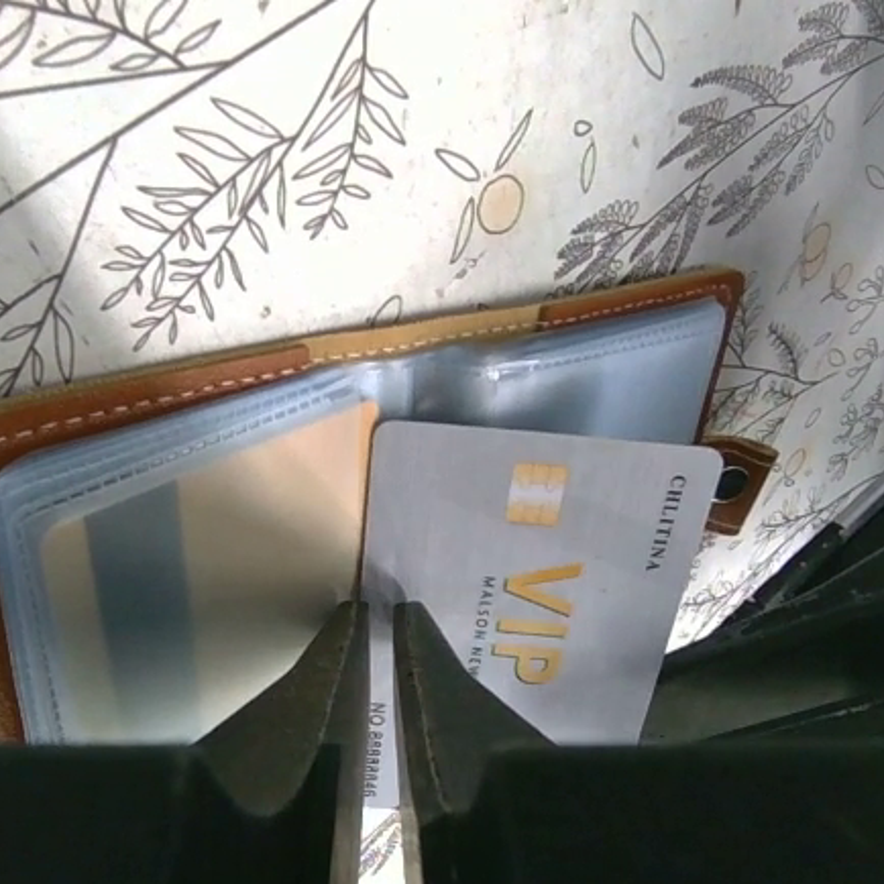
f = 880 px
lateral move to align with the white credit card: 0.024 m right.
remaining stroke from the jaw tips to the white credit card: 0.006 m.
